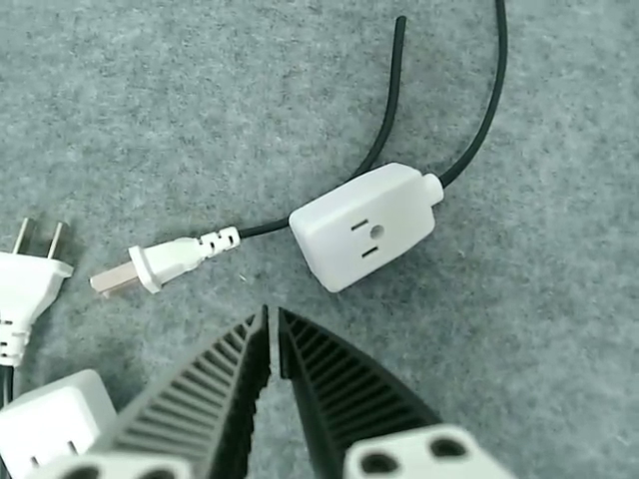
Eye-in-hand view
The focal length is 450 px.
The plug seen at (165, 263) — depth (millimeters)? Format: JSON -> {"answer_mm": 157}
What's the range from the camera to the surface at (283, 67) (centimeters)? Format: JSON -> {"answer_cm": 19.1}
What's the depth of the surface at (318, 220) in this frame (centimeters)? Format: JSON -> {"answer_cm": 15.5}
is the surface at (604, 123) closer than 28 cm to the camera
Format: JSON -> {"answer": true}
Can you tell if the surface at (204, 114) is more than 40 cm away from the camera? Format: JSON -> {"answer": false}
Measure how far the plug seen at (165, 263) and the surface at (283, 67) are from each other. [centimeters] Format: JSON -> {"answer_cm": 9.6}
